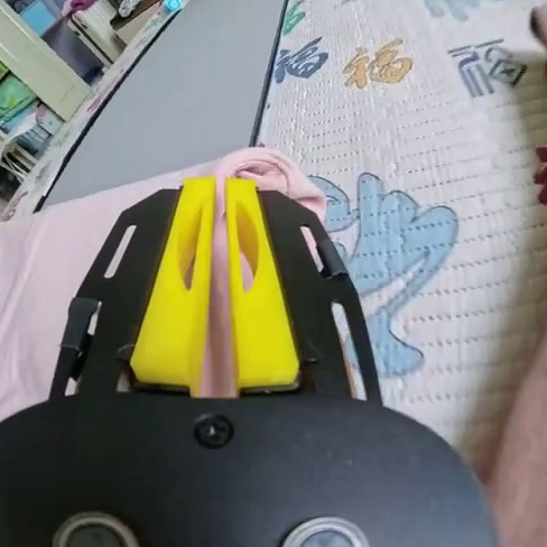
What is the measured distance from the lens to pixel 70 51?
2301 mm

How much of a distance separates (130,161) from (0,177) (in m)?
2.777

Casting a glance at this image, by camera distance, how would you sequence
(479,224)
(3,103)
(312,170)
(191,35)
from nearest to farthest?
(479,224)
(312,170)
(191,35)
(3,103)

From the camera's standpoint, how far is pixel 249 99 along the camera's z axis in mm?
364

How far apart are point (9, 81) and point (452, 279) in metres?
3.373

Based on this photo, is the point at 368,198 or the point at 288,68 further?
the point at 288,68

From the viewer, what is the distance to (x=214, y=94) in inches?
15.95

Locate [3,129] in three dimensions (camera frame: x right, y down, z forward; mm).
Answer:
(-2408, -1160, 1928)

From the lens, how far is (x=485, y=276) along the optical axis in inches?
7.38

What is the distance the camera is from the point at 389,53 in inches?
11.48

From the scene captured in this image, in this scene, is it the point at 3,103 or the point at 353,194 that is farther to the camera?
the point at 3,103

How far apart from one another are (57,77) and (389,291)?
11.259 ft

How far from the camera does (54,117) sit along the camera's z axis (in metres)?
2.292

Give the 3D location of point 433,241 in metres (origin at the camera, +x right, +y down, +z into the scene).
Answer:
(0.113, -0.017, 0.213)

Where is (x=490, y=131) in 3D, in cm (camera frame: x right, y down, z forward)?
(18.4, -10.0, 21.2)

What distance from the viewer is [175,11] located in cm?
95.6

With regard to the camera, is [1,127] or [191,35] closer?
[191,35]

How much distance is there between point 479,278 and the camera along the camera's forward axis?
0.189 metres

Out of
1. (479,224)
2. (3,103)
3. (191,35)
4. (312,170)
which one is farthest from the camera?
(3,103)

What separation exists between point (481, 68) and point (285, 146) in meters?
0.219

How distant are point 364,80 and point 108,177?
396mm

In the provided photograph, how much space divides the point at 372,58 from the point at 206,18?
618 mm

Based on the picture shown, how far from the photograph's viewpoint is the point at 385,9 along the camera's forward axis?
0.324m
